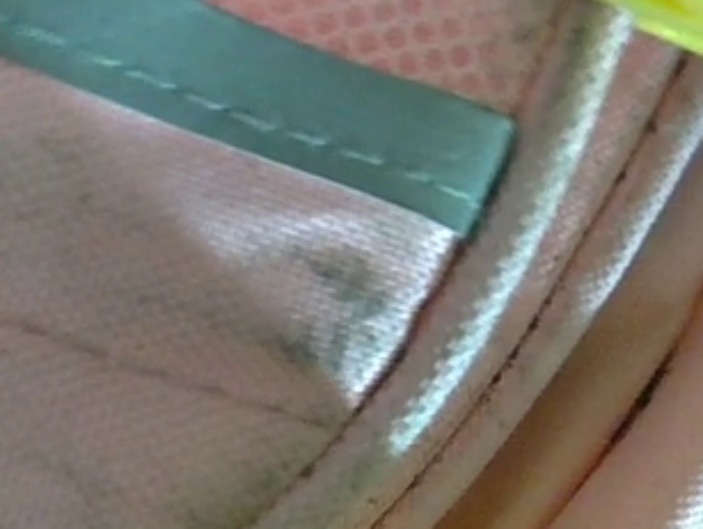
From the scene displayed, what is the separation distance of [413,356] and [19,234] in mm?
28

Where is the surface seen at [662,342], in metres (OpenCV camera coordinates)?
(0.038, 0.010, 0.118)

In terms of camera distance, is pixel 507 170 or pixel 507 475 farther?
pixel 507 475

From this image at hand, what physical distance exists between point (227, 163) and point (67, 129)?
1.1 centimetres

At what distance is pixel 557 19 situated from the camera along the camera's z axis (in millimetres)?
67

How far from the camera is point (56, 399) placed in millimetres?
59

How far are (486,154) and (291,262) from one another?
0.016m

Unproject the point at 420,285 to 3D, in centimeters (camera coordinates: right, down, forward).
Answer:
(0.5, 0.1, 6.4)

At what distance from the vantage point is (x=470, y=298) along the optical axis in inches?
2.56

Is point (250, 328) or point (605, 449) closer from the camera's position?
point (250, 328)

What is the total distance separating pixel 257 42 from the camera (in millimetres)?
61

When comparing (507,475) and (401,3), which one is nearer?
(401,3)

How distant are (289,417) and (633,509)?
0.062m

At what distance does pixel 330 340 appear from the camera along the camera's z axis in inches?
2.47

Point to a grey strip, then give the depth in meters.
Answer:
(67, 12), 0.058 meters

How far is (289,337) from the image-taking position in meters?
0.062

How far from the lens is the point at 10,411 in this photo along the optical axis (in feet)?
0.192

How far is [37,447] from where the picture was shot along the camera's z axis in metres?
0.059
